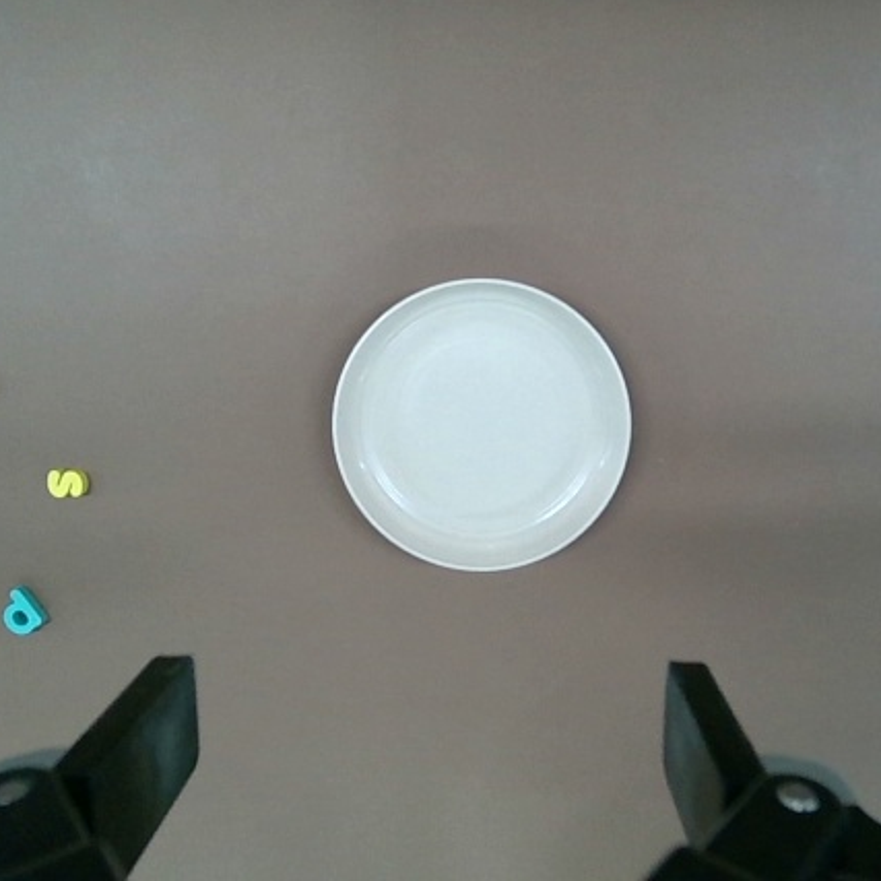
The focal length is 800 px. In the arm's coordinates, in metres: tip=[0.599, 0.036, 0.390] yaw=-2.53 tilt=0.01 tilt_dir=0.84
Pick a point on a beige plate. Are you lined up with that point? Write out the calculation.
Beige plate: at (479, 428)
Spot straight below the gripper: (475, 409)
Error right in the image: about 0.002 m
Error up in the image: about -0.013 m
Image right, in the arm's axes = (cos(yaw), sin(yaw)) = (cos(-2.53), sin(-2.53)) = (-0.819, -0.574)
Image up, in the arm's axes = (-sin(yaw), cos(yaw)) = (0.574, -0.819)
Move = error right * image right + error up * image up = 0.002 * (-0.819, -0.574) + (-0.013) * (0.574, -0.819) = (-0.009, 0.009) m
New position = tip + move = (0.599, 0.036) + (-0.009, 0.009) = (0.590, 0.045) m
Length of the move = sqrt((-0.009)^2 + 0.009^2) = 0.013 m
Lined up (within 0.02 m)? 0.013 < 0.02, so yes
